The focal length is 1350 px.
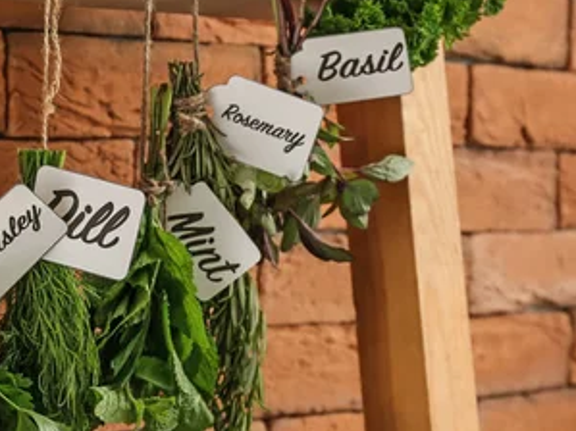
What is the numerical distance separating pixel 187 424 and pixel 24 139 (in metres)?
0.38

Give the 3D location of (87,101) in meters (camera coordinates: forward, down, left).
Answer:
(1.28, -0.11, 0.19)

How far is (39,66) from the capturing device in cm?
125

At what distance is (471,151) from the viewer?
1505 mm

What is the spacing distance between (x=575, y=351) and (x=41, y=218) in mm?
820

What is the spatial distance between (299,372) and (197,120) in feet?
1.39

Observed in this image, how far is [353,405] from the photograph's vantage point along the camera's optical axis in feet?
4.68

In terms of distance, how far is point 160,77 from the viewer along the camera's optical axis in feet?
4.31

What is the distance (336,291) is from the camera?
1413 mm

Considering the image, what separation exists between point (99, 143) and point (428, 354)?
382 millimetres

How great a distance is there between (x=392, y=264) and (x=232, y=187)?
0.17 meters

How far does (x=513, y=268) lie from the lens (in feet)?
5.03

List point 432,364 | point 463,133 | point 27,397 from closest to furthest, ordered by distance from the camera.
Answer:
point 27,397
point 432,364
point 463,133

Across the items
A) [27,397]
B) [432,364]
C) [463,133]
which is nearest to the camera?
[27,397]

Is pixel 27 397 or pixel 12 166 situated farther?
pixel 12 166

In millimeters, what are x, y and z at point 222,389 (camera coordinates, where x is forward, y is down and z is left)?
(1079, 139, 52)

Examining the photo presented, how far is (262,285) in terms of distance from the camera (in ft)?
4.49

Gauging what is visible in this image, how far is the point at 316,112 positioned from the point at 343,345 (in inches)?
16.3

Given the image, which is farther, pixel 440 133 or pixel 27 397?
pixel 440 133

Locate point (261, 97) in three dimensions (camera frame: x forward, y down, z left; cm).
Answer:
(106, -9, 2)

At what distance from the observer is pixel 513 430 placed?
5.02 feet

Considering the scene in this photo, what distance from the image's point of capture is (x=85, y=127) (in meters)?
1.27
